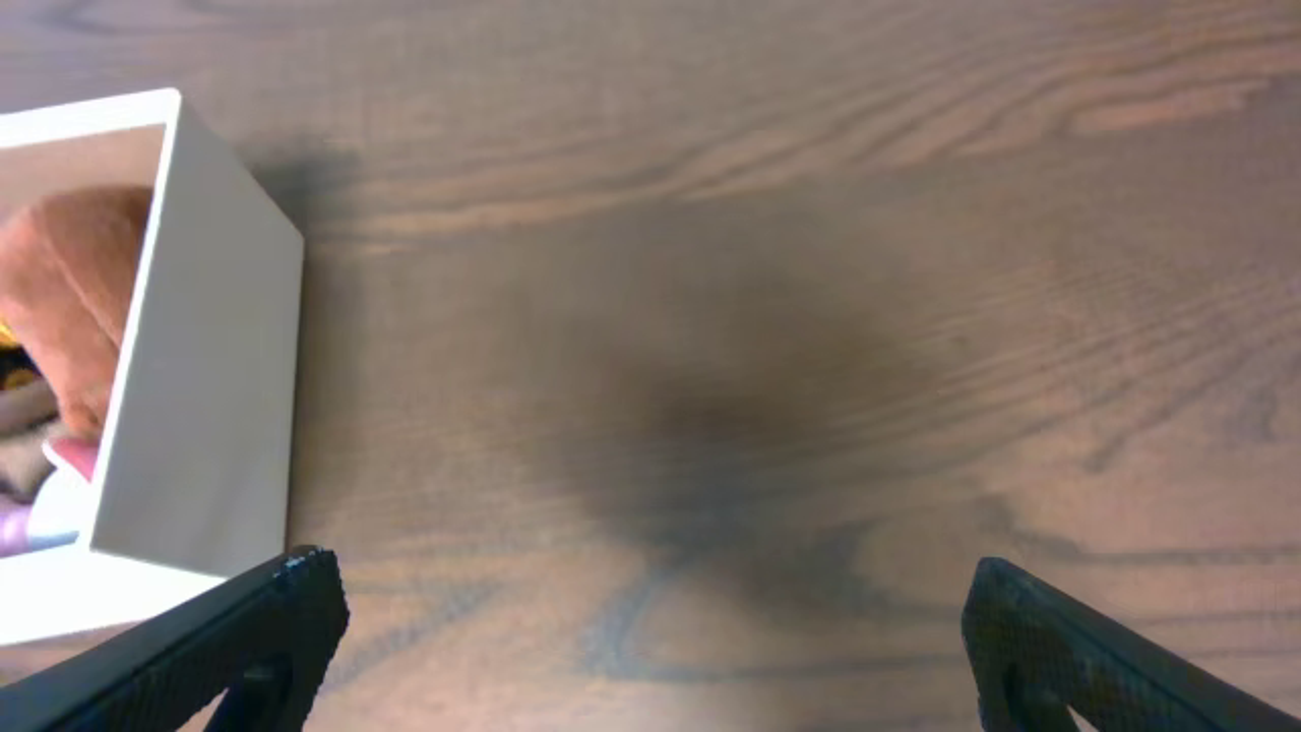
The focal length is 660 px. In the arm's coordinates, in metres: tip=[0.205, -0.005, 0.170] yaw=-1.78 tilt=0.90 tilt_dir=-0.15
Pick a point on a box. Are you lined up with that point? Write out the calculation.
Box: pixel (183, 527)
Spot straight below the gripper: (679, 665)
Gap right in the image ≈ -0.163 m
Gap up in the image ≈ 0.038 m
Image right, in the arm's axes = (cos(yaw), sin(yaw)) = (cos(-1.78), sin(-1.78)) = (-0.208, -0.978)
Image up, in the arm's axes = (-sin(yaw), cos(yaw)) = (0.978, -0.208)
Move = gap right · image right + gap up · image up = -0.163 · (-0.208, -0.978) + 0.038 · (0.978, -0.208) = (0.071, 0.152) m
Goal = tip + move = (0.205, -0.005) + (0.071, 0.152) = (0.276, 0.147) m
Length of the move = √(0.071² + 0.152²) = 0.168 m
Lined up (within 0.02 m)? 0.168 ≥ 0.02, so no
